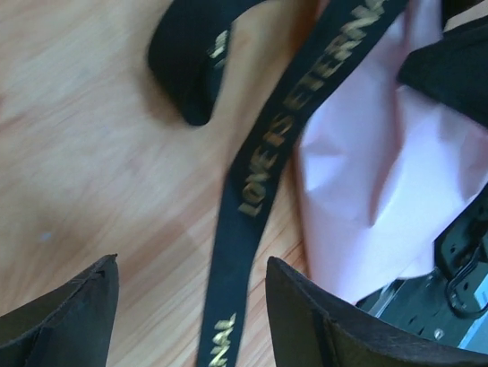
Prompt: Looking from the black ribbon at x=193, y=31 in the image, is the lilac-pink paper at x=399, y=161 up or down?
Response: down

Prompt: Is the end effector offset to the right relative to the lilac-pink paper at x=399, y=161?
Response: no

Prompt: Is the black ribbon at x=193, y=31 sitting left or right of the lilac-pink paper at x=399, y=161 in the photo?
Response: left

